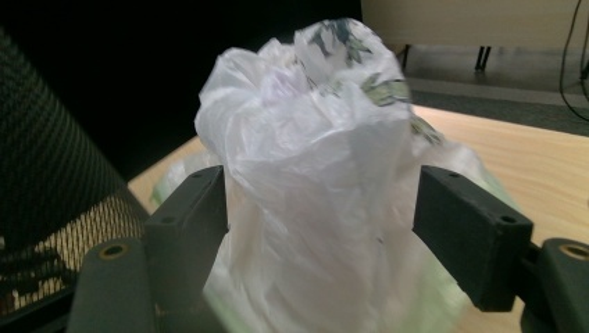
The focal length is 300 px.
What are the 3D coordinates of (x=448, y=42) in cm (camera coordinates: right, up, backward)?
(73.5, 59.1, -143.1)

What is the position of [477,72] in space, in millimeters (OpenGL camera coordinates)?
(987, 503, -1615)

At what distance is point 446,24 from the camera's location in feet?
4.541

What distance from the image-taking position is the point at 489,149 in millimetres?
343

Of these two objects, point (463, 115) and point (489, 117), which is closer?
point (463, 115)

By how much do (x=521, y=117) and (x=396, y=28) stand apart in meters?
0.732

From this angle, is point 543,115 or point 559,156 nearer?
point 559,156

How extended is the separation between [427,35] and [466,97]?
0.365 m

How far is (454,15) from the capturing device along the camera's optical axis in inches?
52.68

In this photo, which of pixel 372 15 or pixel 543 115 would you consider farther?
pixel 372 15

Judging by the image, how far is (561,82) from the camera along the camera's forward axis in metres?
1.338

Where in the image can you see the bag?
[313, 125]

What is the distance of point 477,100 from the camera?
144.5 centimetres

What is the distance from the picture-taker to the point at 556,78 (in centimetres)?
137.4

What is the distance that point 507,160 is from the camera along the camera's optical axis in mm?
322

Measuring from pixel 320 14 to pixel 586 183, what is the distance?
1335 mm

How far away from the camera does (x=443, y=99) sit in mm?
1534

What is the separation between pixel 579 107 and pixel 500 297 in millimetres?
1606
